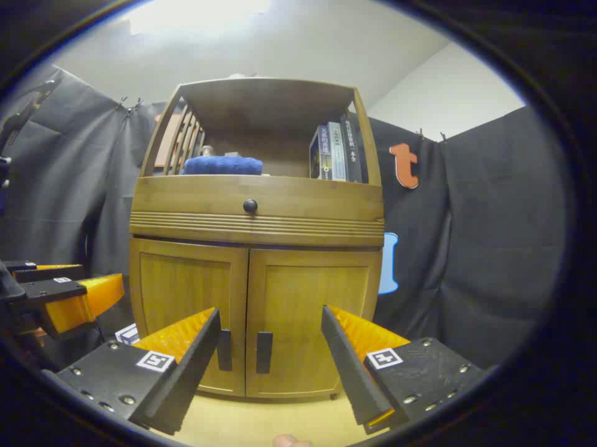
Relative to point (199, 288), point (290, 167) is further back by 49 cm.
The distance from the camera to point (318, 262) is 35 cm.
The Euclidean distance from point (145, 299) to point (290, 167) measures 72 cm.
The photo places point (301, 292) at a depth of 34 cm.
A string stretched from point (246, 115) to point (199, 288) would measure 72 cm.
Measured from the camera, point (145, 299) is 28 cm away.
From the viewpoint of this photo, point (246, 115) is 66 cm away.
